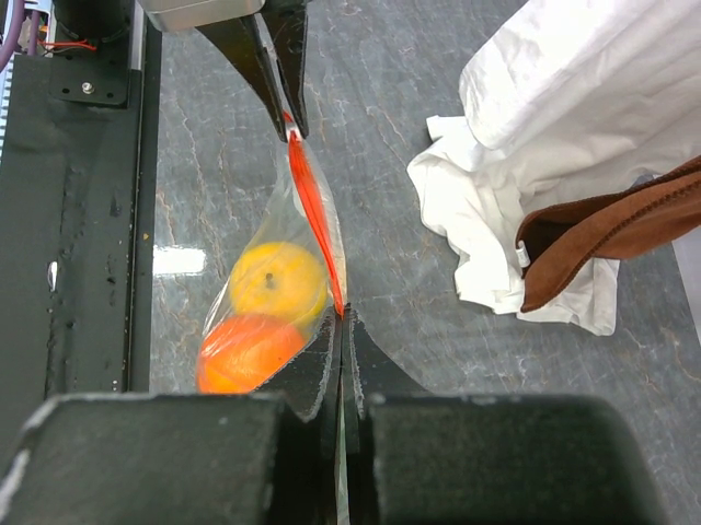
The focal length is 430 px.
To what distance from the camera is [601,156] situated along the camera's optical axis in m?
0.495

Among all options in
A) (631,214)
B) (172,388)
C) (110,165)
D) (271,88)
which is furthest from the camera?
(110,165)

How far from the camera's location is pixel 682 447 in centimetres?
53.2

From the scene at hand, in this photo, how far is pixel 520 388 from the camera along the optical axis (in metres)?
0.490

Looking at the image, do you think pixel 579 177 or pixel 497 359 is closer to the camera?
pixel 497 359

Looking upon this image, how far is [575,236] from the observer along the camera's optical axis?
0.375 m

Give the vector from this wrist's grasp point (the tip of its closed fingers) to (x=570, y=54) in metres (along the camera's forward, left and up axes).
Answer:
(0.130, -0.148, 0.159)

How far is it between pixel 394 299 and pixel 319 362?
0.384 meters

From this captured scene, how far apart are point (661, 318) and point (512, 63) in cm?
46.3

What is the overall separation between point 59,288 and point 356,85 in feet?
1.306

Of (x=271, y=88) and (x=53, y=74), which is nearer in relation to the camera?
(x=271, y=88)

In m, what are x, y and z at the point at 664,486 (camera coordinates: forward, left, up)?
(0.509, -0.379, -0.268)

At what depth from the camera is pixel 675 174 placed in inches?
11.36

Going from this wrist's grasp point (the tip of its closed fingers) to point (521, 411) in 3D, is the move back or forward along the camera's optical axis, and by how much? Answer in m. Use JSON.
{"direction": "back", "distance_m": 0.116}

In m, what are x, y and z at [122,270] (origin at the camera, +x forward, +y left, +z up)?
(0.405, 0.215, -0.007)

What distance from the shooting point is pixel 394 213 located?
0.504 metres

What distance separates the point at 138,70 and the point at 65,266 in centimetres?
22.7

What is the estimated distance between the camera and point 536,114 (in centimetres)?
33.4

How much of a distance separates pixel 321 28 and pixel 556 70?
1.167 ft

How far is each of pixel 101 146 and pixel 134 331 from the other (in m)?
0.192

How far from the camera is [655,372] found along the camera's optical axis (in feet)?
1.809

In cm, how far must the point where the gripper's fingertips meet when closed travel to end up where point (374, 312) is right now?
31.9

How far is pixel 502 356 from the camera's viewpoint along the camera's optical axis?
494 mm

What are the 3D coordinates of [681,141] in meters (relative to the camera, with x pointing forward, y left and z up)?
(0.510, -0.401, 0.147)

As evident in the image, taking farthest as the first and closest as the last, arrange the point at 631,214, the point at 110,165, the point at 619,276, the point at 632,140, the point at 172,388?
1. the point at 619,276
2. the point at 632,140
3. the point at 110,165
4. the point at 172,388
5. the point at 631,214

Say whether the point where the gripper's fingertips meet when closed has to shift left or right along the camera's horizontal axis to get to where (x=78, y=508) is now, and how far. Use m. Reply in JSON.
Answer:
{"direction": "left", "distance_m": 0.017}

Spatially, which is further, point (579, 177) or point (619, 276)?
point (619, 276)
